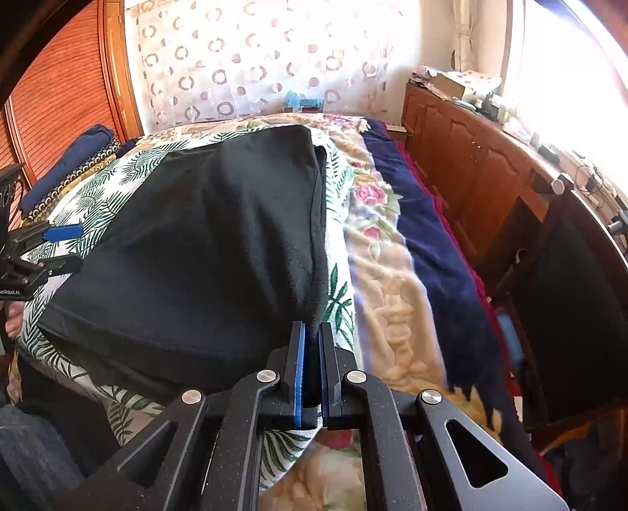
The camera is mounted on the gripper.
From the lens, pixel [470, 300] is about 46.1 centimetres away.
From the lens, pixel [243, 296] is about 16.0 centimetres away.
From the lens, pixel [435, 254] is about 54.7 centimetres away.
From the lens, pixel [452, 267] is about 52.2 centimetres away.
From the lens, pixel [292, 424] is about 6.7 centimetres away.
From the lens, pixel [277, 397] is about 7.3 centimetres away.
